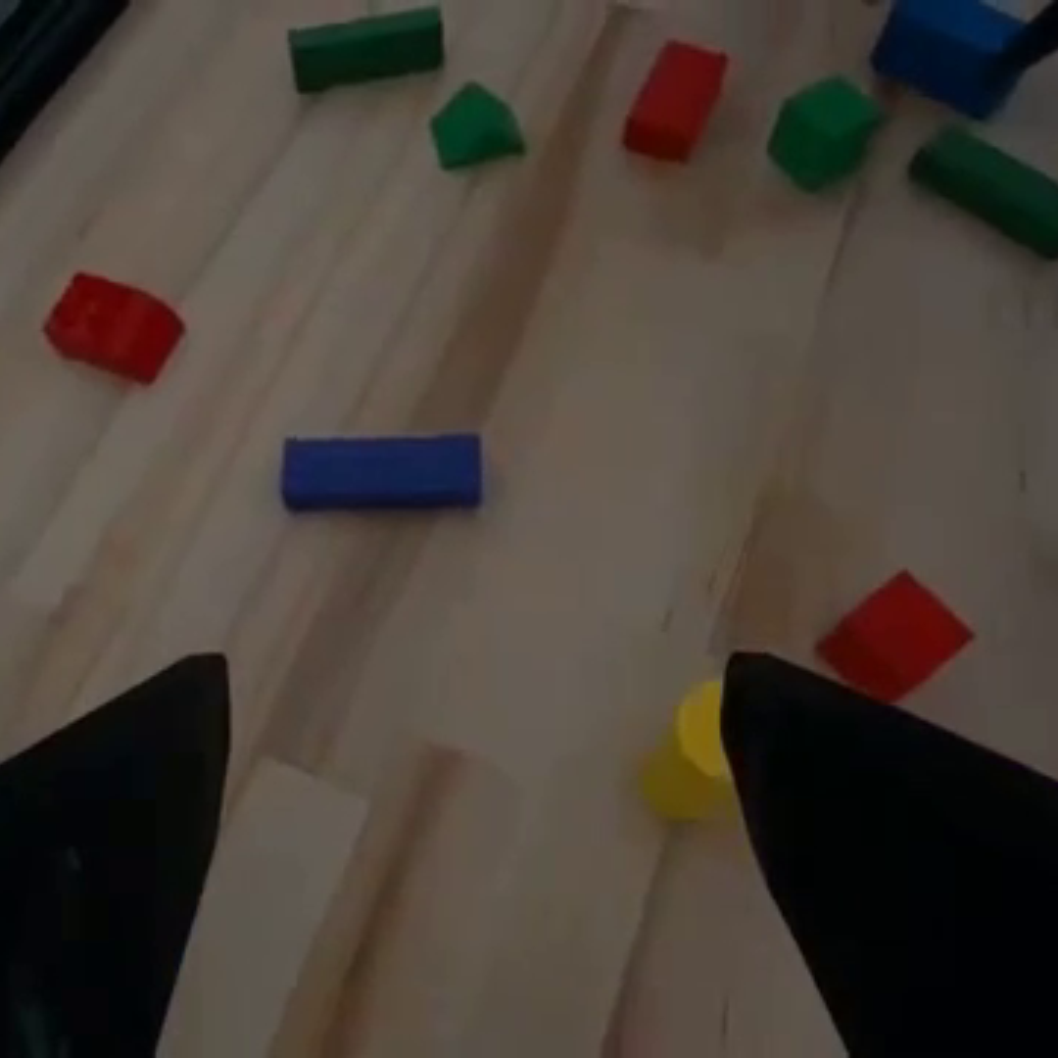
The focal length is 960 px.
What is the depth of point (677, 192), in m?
0.432
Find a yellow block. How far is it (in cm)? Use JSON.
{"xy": [689, 765], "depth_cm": 26.5}
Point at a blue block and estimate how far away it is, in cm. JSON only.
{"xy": [342, 471], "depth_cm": 35.9}
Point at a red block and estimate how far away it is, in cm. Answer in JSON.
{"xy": [680, 86], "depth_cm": 44.0}
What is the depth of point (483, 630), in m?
0.344
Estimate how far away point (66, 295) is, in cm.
39.8
